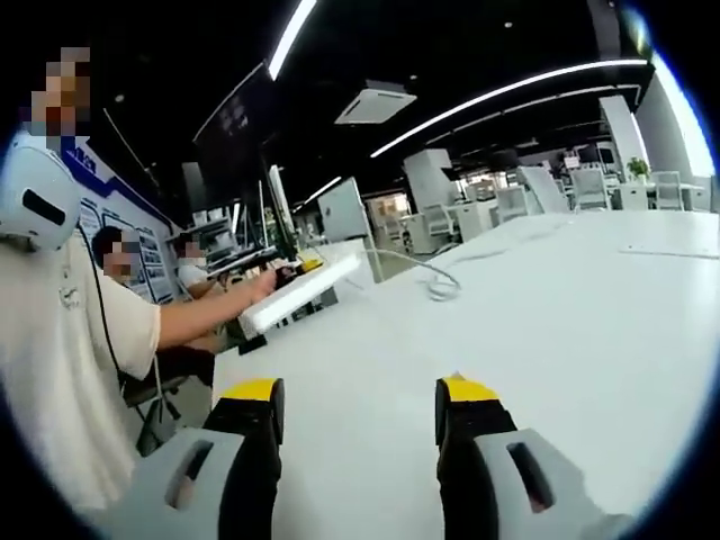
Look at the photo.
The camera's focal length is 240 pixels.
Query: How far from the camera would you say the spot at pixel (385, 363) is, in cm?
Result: 21.5 cm
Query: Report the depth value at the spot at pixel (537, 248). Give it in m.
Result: 0.405 m
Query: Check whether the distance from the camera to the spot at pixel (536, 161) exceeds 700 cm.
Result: No
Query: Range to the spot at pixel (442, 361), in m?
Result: 0.190 m
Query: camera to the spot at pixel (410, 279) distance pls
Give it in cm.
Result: 46.8 cm
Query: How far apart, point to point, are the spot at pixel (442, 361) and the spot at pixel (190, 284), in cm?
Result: 225.9 cm
